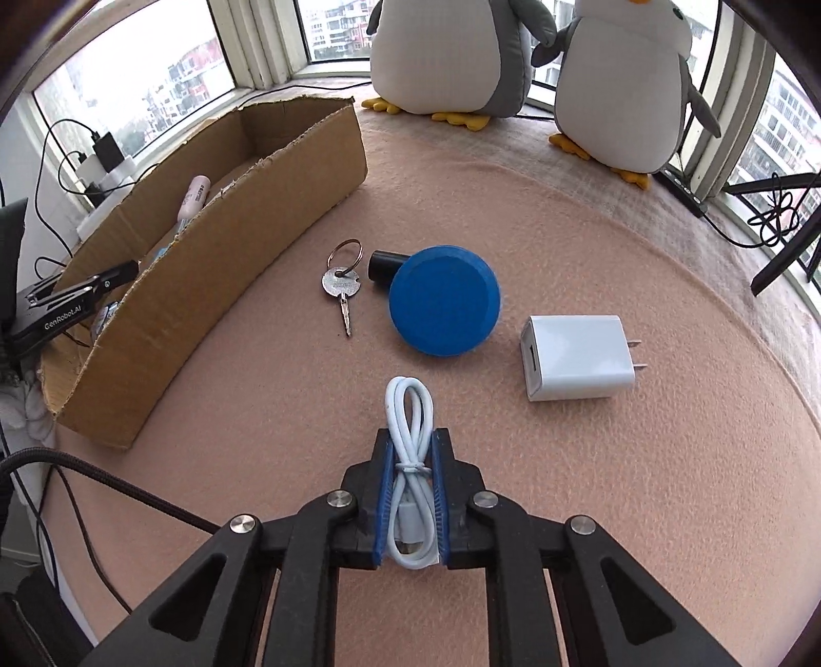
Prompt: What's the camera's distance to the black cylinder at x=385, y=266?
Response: Roughly 15.4 cm from the viewpoint.

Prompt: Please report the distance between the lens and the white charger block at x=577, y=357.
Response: Close to 11.8 cm.

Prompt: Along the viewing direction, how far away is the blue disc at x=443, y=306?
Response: Looks like 13.1 cm.

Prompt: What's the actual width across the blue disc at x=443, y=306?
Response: My estimate is 4.8 cm.

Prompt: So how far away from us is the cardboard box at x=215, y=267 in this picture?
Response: Around 13.8 cm.

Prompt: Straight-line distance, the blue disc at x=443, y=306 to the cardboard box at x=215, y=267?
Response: Close to 11.9 cm.

